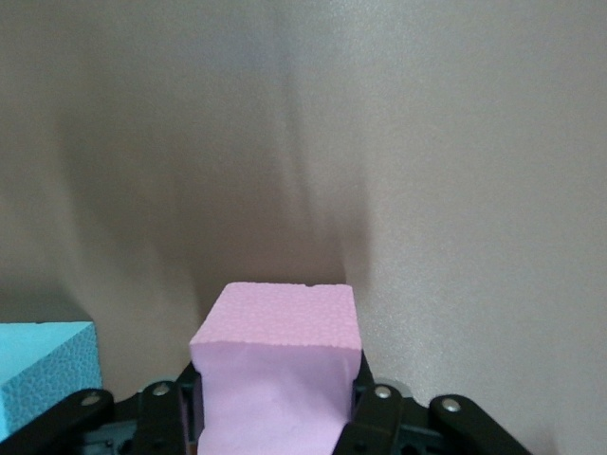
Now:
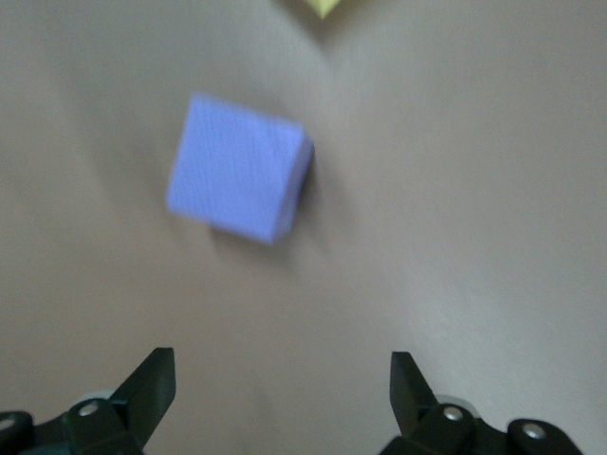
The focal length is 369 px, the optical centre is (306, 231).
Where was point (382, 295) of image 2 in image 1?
out of view
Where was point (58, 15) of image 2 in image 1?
out of view
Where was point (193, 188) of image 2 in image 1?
out of view
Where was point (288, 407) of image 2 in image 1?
[373, 41]
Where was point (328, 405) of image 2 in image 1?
[436, 52]
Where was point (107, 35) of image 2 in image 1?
out of view
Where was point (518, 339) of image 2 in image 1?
out of view
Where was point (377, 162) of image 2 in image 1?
out of view
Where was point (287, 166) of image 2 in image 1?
out of view
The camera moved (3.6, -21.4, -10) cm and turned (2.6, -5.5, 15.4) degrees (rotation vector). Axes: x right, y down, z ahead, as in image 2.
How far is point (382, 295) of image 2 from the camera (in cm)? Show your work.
In image 1: out of view, so can't triangulate
Depth by eye ~ 25.0 cm
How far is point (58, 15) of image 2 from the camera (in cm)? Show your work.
In image 1: out of view, so can't triangulate
Depth by eye ~ 24.6 cm
